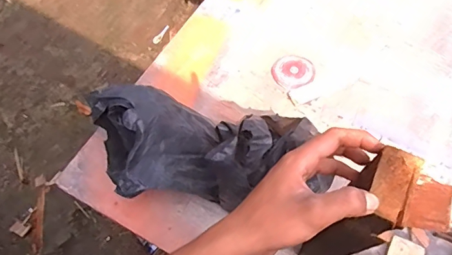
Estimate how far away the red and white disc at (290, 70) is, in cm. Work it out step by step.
Opposite edges: (270, 72), (315, 72)
Actual size ≈ 9.8 cm
Size in the image = 315 - 270 = 45 px
Focal length ≈ 430 px
Depth = focal length · actual size / size in the image = 430 · 9.8 / 45 = 93.6 cm
